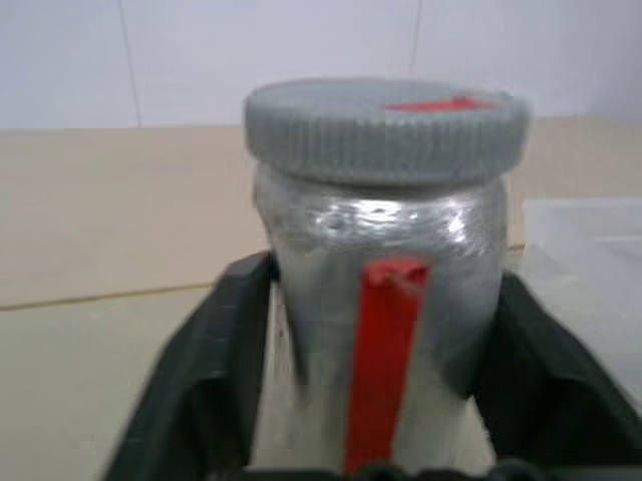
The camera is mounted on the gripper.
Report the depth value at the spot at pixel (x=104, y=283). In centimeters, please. 21 centimeters or so.
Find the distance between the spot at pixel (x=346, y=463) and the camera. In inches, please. That's 3 inches.
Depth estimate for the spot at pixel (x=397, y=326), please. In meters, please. I'd estimate 0.06 meters.
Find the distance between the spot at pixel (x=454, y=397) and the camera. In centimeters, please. I'd say 7 centimeters.
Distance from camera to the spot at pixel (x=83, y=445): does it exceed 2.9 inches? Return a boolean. True
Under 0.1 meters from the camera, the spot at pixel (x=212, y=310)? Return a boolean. True
